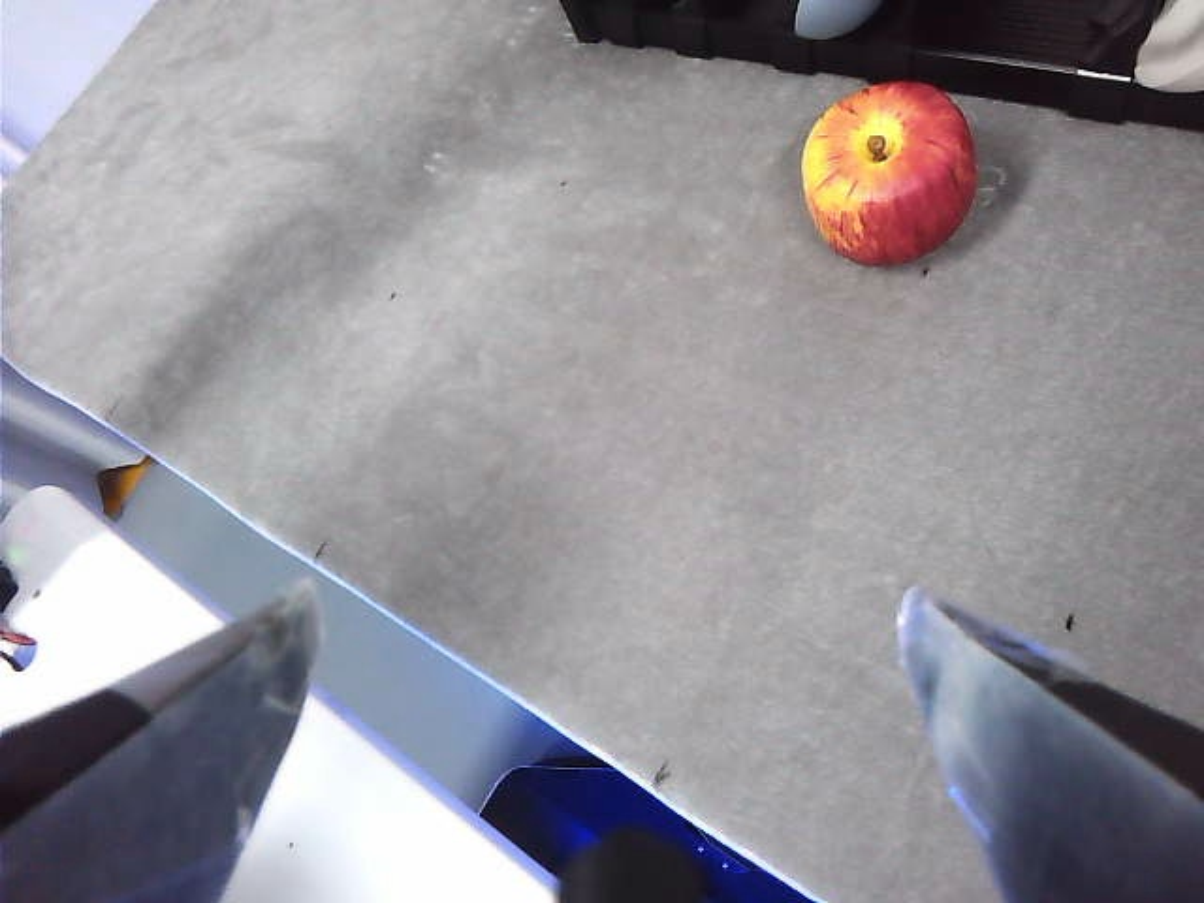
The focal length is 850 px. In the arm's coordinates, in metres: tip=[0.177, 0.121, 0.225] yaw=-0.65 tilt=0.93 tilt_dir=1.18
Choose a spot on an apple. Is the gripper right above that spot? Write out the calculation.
Apple: pixel (888, 155)
Spot straight below the gripper: (801, 797)
Gap right in the image ≈ 0.069 m
Gap up in the image ≈ 0.230 m
Image right, in the arm's axes = (cos(yaw), sin(yaw)) = (cos(-0.65), sin(-0.65)) = (0.796, -0.605)
Image up, in the arm's axes = (-sin(yaw), cos(yaw)) = (0.605, 0.796)
Move = gap right * image right + gap up * image up = 0.069 * (0.796, -0.605) + 0.230 * (0.605, 0.796) = (0.194, 0.141) m
New position = tip + move = (0.177, 0.121) + (0.194, 0.141) = (0.371, 0.262) m
Length of the move = sqrt(0.194^2 + 0.141^2) = 0.240 m
Lined up (within 0.02 m)? 0.240 >= 0.02, so no
